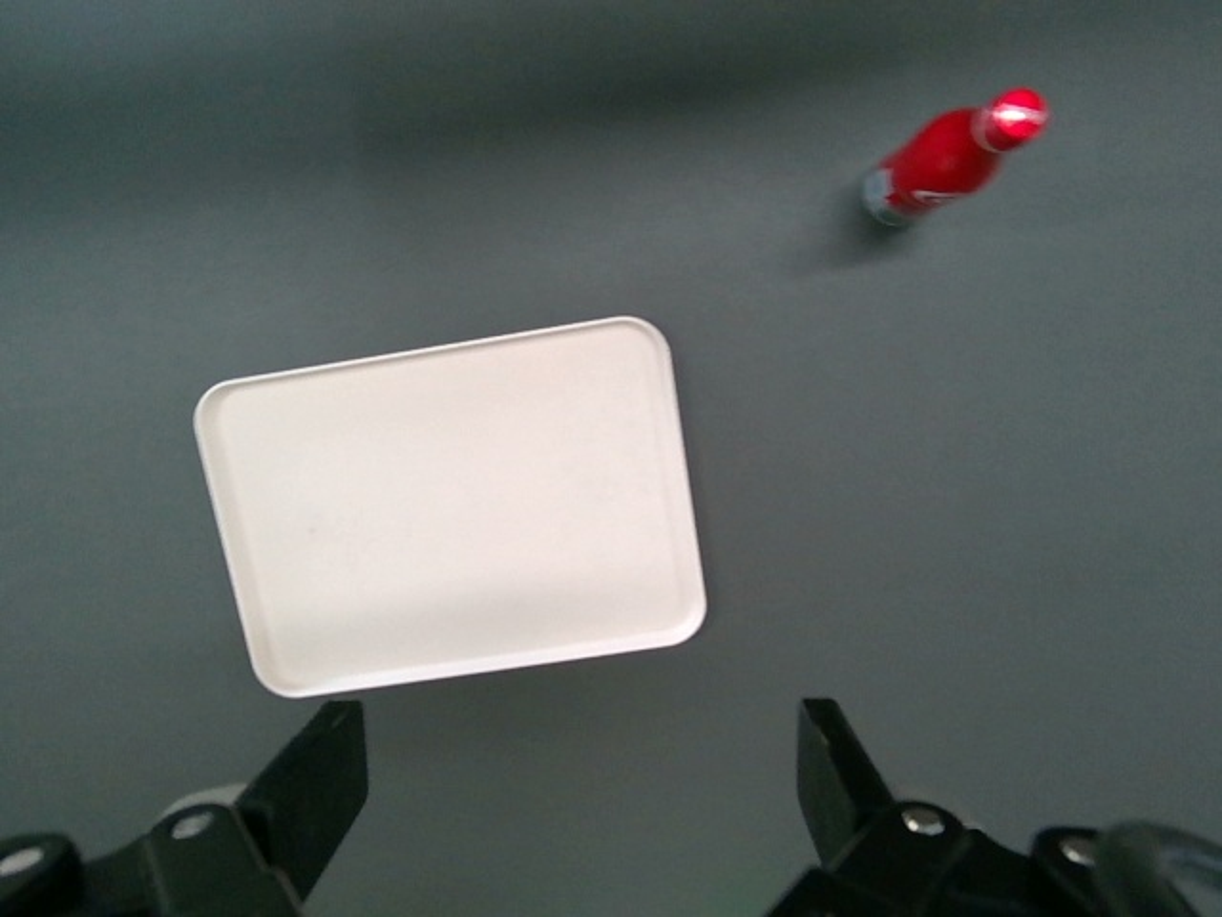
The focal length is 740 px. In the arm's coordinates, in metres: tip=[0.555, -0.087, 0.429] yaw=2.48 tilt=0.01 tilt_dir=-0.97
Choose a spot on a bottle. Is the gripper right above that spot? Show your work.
Bottle: at (957, 151)
Spot straight below the gripper: (617, 458)
Error right in the picture ≈ 0.202 m
Error up in the picture ≈ 0.191 m
Picture right, in the arm's axes = (cos(yaw), sin(yaw)) = (cos(2.48), sin(2.48)) = (-0.789, 0.614)
Picture up, in the arm's axes = (-sin(yaw), cos(yaw)) = (-0.614, -0.789)
Move = error right × picture right + error up × picture up = 0.202 × (-0.789, 0.614) + 0.191 × (-0.614, -0.789) = (-0.277, -0.027) m
Goal = tip + move = (0.555, -0.087) + (-0.277, -0.027) = (0.278, -0.114) m
Distance to move = √((-0.277)² + (-0.027)²) = 0.278 m
Lined up (within 0.02 m)? 0.278 ≥ 0.02, so no
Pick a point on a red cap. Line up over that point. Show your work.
Red cap: at (1016, 115)
Spot straight below the gripper: (617, 458)
Error right in the picture ≈ 0.213 m
Error up in the picture ≈ 0.198 m
Picture right, in the arm's axes = (cos(yaw), sin(yaw)) = (cos(2.48), sin(2.48)) = (-0.789, 0.614)
Picture up, in the arm's axes = (-sin(yaw), cos(yaw)) = (-0.614, -0.789)
Move = error right × picture right + error up × picture up = 0.213 × (-0.789, 0.614) + 0.198 × (-0.614, -0.789) = (-0.290, -0.025) m
Goal = tip + move = (0.555, -0.087) + (-0.290, -0.025) = (0.265, -0.112) m
Distance to move = √((-0.290)² + (-0.025)²) = 0.291 m
Lined up already (within 0.02 m)? 0.291 ≥ 0.02, so no
